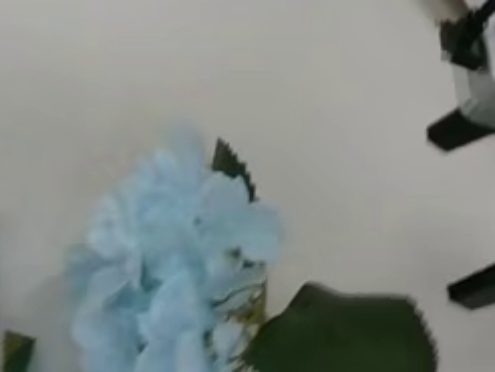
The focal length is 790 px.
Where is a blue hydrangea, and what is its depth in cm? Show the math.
Location: (163, 282)
Edge pixels: (76, 314), (246, 332)
Size in pixels = sqrt((246 - 76)**2 + (332 - 314)**2) = 171 px
Actual size ~ 7.7 cm
Depth = focal length * actual size / size in pixels = 790 * 7.7 / 171 = 35.6 cm
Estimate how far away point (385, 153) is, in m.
0.568
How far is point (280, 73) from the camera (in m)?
0.527
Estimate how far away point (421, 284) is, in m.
0.546
